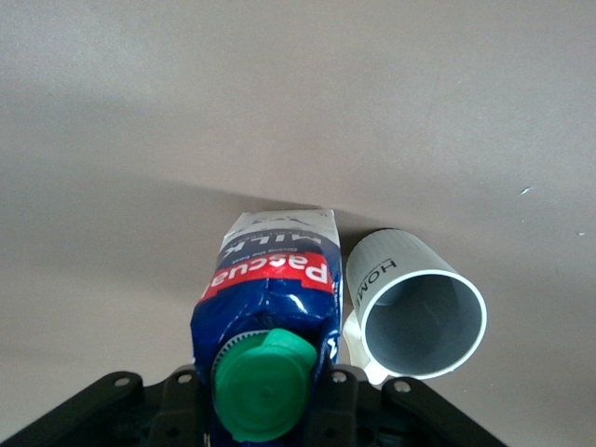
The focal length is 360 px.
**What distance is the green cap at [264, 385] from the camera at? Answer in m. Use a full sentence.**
Relative to the camera, the green cap at [264, 385] sits at a depth of 0.107 m.

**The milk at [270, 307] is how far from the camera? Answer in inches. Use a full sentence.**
The camera sees the milk at [270, 307] at a depth of 4.6 in.

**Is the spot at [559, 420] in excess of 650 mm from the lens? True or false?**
false

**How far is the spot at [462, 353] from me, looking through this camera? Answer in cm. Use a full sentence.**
The distance between the lens and the spot at [462, 353] is 23.8 cm.

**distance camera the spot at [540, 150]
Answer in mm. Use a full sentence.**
The z-distance from the camera to the spot at [540, 150] is 295 mm.

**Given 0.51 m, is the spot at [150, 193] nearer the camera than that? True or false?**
true

